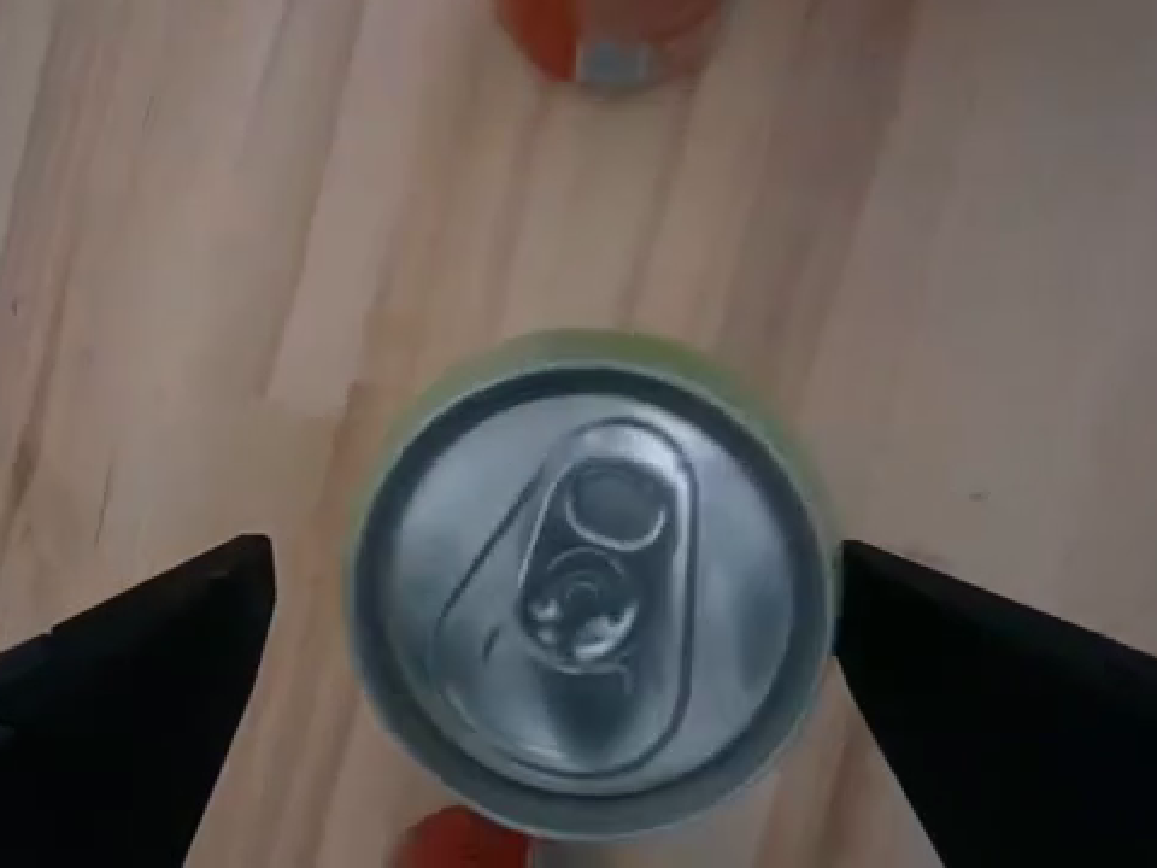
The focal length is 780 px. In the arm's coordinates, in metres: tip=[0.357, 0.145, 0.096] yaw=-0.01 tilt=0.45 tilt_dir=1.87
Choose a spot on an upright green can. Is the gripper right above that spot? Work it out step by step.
Upright green can: pixel (589, 591)
Spot straight below the gripper: (557, 577)
Gap right in the picture ≈ 0.004 m
Gap up in the picture ≈ 0.001 m
Picture right, in the arm's axes = (cos(yaw), sin(yaw)) = (cos(-0.01), sin(-0.01)) = (1.000, -0.010)
Picture up, in the arm's axes = (-sin(yaw), cos(yaw)) = (0.010, 1.000)
Move = gap right × picture right + gap up × picture up = 0.004 × (1.000, -0.010) + 0.001 × (0.010, 1.000) = (0.004, 0.001) m
Target = tip + move = (0.357, 0.145) + (0.004, 0.001) = (0.361, 0.146) m
Length of the move = √(0.004² + 0.001²) = 0.004 m
Lined up (within 0.02 m)? 0.004 < 0.02, so yes
